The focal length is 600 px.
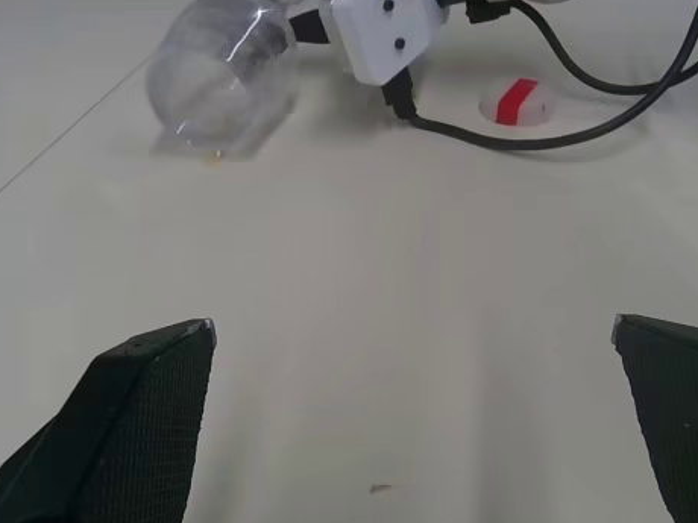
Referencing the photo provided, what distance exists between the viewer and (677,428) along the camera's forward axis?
82mm

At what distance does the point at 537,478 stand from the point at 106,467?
0.137 meters

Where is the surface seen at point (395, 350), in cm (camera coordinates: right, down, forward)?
(1.7, 3.1, 20.8)

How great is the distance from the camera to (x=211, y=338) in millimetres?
104

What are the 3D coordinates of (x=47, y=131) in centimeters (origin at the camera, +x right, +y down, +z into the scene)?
(-17.5, -7.6, 35.9)

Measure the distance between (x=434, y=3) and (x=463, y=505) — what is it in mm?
246

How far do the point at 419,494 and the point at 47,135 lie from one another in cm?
30.2

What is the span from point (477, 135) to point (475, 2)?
0.243 feet

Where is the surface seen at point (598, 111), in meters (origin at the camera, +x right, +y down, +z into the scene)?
(0.137, -0.082, 0.327)

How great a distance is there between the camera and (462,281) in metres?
0.232

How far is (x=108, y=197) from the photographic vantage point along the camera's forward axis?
0.982 ft

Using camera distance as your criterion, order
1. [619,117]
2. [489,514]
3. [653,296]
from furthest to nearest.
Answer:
1. [619,117]
2. [653,296]
3. [489,514]

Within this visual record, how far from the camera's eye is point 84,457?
0.062 meters

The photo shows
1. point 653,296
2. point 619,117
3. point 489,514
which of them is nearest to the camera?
point 489,514

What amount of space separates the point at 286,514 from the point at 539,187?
0.187m

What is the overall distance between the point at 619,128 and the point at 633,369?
251 mm

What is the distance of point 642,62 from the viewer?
36.5 centimetres

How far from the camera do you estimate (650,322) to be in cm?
9.4

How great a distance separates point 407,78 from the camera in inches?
12.38

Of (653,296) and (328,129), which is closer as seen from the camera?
(653,296)

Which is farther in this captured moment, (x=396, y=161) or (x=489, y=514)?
(x=396, y=161)

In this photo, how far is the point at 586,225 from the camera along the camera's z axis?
25.5cm
